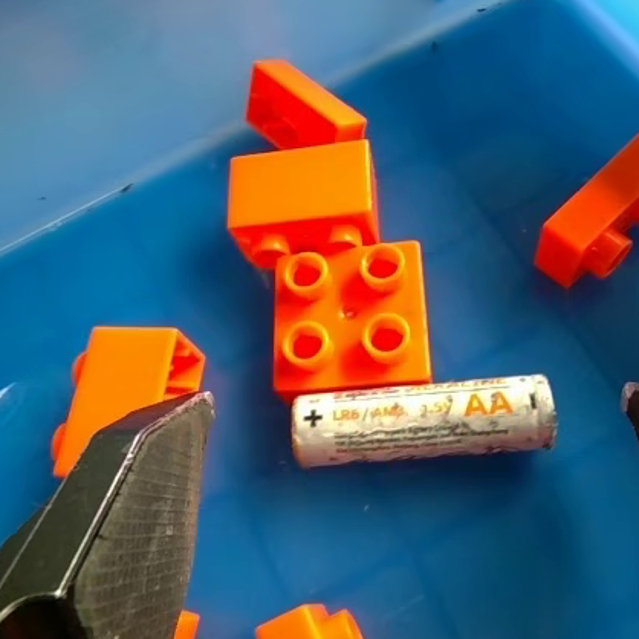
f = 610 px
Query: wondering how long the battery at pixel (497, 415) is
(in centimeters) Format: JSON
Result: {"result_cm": 4.6}
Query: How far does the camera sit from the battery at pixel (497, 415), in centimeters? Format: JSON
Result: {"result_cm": 10.6}
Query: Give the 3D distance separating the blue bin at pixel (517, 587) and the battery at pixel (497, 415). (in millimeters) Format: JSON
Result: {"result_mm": 31}
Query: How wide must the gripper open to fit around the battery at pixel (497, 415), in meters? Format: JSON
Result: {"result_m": 0.013}
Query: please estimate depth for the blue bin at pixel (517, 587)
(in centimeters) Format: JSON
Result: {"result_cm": 10.6}
